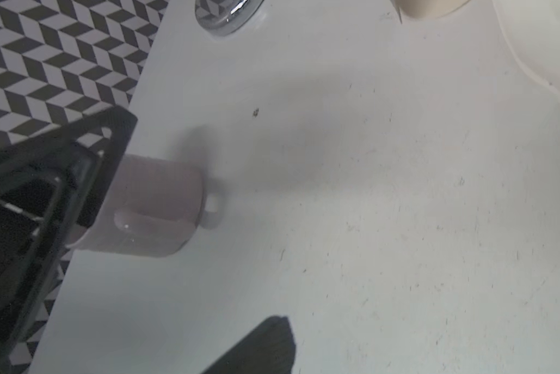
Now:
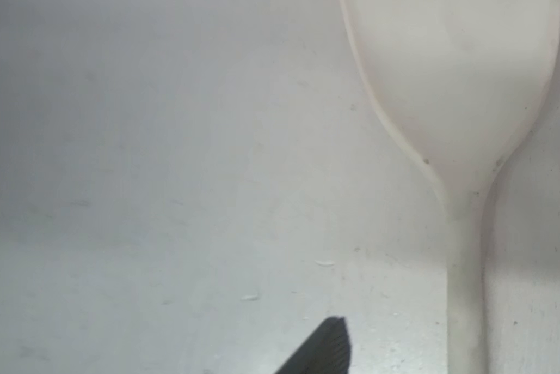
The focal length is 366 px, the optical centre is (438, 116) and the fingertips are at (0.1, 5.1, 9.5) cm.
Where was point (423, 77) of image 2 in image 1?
[539, 40]
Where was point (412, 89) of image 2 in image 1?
[537, 47]
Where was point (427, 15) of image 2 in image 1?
[537, 8]
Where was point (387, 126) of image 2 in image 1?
[522, 70]
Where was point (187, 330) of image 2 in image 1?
[426, 206]
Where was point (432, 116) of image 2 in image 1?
[547, 59]
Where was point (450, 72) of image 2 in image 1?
[555, 33]
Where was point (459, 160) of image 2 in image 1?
out of view
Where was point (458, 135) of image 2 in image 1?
out of view
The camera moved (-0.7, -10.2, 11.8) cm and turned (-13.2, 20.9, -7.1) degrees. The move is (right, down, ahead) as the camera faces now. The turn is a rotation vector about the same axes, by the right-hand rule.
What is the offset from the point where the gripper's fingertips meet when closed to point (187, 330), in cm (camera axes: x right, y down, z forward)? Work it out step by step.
In image 1: (426, 206)
Lens distortion: small
Corrected for the turn = (426, 206) rotated by (13.2, -20.9, 7.1) degrees = (280, 112)
Disparity in y = 112 - 330 = -218 px
Pixels from centre = 112 - 116 = -4 px
Depth = (focal length * move down - pixels from centre * move ahead) / disparity = (366 * (-10.2) - (-4) * 11.8) / (-218) = (-3733.2 - (-47.2)) / (-218) = -3686 / (-218) = 16.9 cm
Right of the camera ~ -11.7 cm
Down from the camera ~ 9.2 cm
Offset = (right, down, depth) - fingertips = (-11.7, 9.2, 16.9) - (0.1, 5.1, 9.5) = (-11.8, 4.1, 7.4) cm
Between the fingers? no
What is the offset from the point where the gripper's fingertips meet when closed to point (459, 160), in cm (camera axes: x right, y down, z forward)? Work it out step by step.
In image 1: out of view, so can't triangulate
Depth ~ 16.2 cm
Right of the camera ~ 0.9 cm
Down from the camera ~ 1.8 cm
Offset = (right, down, depth) - fingertips = (0.9, 1.8, 16.2) - (0.1, 5.1, 9.5) = (0.8, -3.3, 6.7) cm
Between the fingers? no
